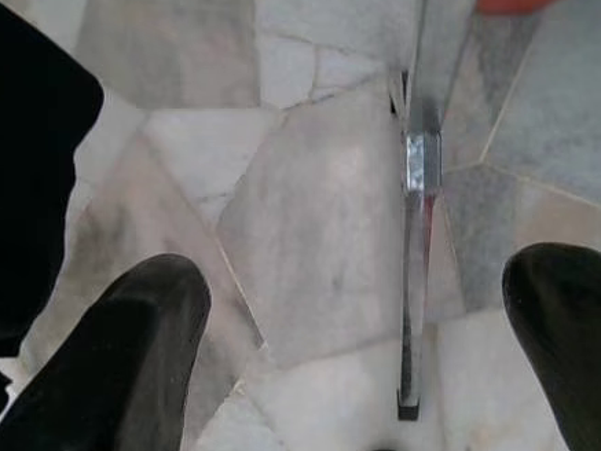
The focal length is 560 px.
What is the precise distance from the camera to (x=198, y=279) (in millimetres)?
97

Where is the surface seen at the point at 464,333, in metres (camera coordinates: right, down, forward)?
(0.182, 0.121, 0.628)

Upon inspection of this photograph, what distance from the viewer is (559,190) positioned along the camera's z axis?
645 mm

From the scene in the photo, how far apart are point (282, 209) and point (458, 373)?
0.907ft

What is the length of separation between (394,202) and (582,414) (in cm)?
59.1

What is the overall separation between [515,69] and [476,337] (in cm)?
31.3

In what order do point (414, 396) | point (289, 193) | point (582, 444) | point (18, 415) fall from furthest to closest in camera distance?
point (289, 193) > point (414, 396) > point (582, 444) > point (18, 415)

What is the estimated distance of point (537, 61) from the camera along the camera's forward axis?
0.673 metres

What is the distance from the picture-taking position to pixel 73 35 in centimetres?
77.8

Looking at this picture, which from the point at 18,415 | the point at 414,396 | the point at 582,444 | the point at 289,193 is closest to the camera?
the point at 18,415

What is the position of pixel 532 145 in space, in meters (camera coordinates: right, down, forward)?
(0.264, -0.091, 0.657)

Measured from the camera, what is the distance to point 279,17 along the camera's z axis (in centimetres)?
73.0

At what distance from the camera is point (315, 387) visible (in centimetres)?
63.9

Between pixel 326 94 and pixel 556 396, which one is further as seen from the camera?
pixel 326 94

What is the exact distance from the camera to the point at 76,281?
0.706m

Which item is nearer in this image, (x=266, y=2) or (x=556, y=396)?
(x=556, y=396)

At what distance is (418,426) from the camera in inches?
24.26

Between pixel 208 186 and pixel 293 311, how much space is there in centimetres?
19.1

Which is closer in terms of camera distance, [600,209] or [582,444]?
[582,444]

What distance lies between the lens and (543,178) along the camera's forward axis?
0.649 metres

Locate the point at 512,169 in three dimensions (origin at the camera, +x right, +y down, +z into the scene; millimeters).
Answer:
(241, -63, 655)

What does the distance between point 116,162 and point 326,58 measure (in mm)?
302

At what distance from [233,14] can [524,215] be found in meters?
0.442
